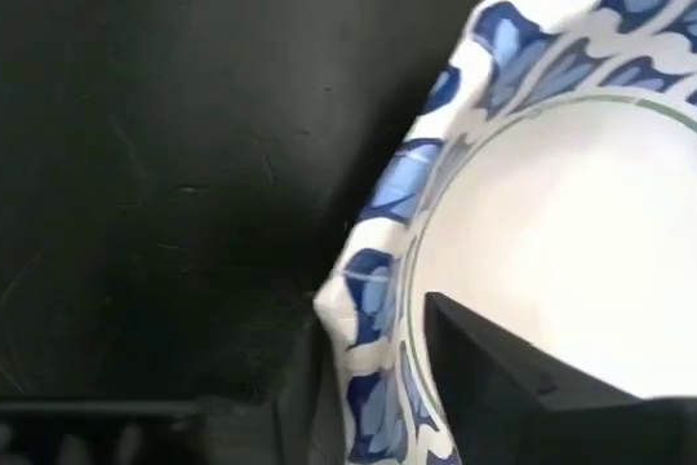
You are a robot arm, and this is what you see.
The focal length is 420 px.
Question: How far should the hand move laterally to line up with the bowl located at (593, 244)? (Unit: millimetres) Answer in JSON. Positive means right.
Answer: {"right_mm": 67}

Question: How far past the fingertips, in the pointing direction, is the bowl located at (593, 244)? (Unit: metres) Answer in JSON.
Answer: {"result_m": 0.020}

